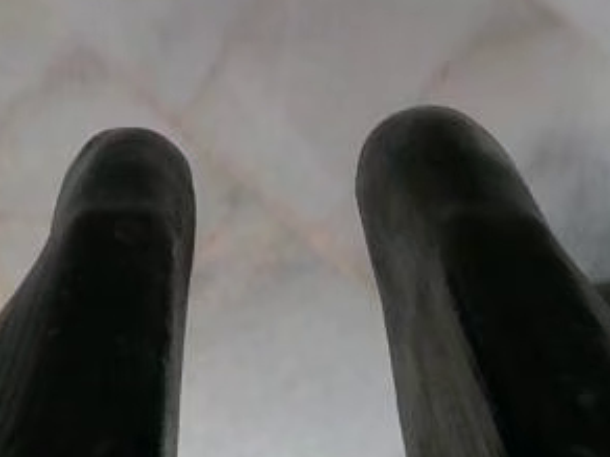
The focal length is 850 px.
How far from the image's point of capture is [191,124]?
0.656 metres

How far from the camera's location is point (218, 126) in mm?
655

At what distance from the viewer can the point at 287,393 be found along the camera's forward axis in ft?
2.202

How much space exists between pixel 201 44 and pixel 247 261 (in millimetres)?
171

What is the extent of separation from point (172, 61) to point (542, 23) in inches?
10.93

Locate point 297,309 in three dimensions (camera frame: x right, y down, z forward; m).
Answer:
(-0.007, 0.060, 0.665)

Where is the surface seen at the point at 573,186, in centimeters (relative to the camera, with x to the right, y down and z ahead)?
(19.4, -3.2, 64.8)

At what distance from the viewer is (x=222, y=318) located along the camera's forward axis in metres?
0.669

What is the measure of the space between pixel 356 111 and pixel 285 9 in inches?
3.74

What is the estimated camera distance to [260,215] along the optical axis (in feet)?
2.165

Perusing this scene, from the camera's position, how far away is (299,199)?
65.7cm

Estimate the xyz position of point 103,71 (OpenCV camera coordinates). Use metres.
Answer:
(-0.159, -0.122, 0.654)

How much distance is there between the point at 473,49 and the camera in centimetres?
64.1

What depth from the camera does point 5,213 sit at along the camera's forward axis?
672 mm

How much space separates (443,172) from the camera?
0.090 m

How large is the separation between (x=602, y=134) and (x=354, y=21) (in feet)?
0.650
